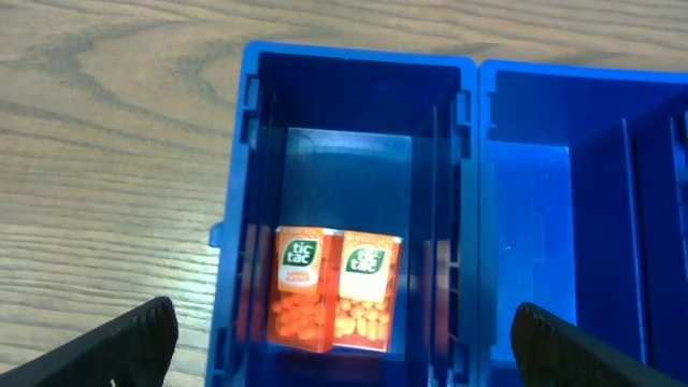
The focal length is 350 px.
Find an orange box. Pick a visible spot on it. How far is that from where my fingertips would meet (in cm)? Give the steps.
Where the fingertips would meet: pixel (337, 323), depth ≈ 9.6 cm
Orange box: pixel (304, 286), depth ≈ 17.8 cm
Forward = object depth - fingertip depth = 17.8 - 9.6 = 8.2 cm
Right of the fingertips ≈ -1.6 cm
Down from the fingertips ≈ 1.1 cm
Total distance = √(forward² + right² + down²) = √(8.2² + (-1.6)² + 1.1²) = 8.4 cm
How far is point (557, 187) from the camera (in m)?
0.218
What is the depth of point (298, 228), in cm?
18.3
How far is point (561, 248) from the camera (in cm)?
21.2
